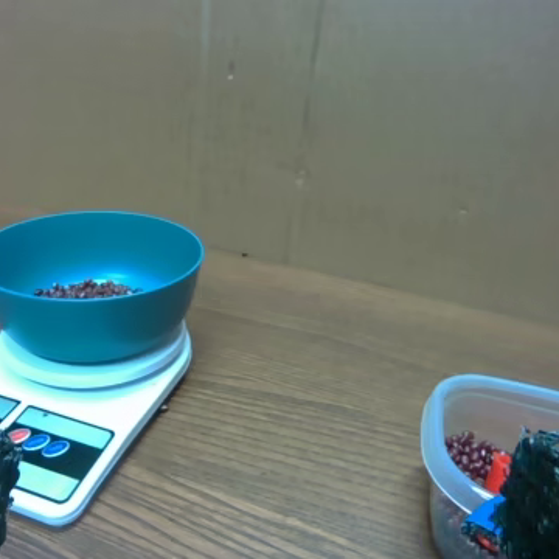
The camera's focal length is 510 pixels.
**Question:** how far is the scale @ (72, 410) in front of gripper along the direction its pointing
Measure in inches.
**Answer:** Looks like 7.9 inches.

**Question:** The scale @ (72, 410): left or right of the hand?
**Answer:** Left, as far as I can tell.

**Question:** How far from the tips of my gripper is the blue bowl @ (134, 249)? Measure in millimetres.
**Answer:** It's 393 millimetres.

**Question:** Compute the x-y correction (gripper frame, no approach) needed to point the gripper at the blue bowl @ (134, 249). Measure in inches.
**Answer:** Move 4.9 inches to the left and 3.9 inches down.

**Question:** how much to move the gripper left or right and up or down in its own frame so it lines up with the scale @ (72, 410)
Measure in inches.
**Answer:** The alignment correction needed for the scale @ (72, 410) in the end effector's frame is 5.2 inches to the left and 6.0 inches down.

